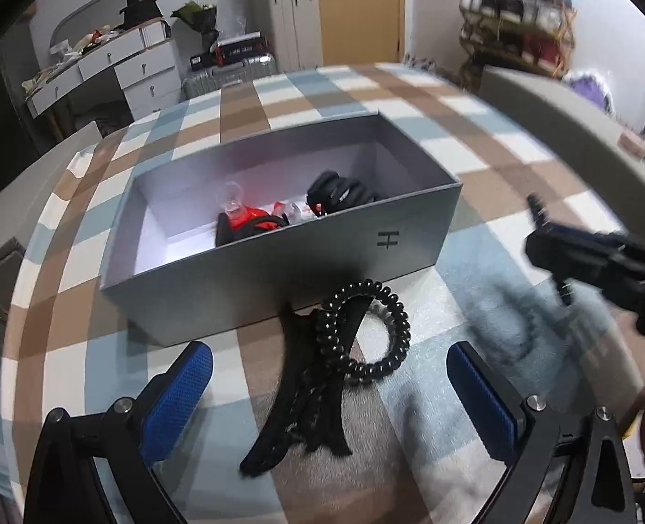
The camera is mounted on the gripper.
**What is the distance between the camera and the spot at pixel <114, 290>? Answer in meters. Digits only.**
0.104

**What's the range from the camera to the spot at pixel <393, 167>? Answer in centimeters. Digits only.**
18.7

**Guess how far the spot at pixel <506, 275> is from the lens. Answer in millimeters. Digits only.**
164

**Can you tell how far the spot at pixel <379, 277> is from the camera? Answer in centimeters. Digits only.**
16.0

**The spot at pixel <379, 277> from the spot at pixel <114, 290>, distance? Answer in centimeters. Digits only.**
14.0

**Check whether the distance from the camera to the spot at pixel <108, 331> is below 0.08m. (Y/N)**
N

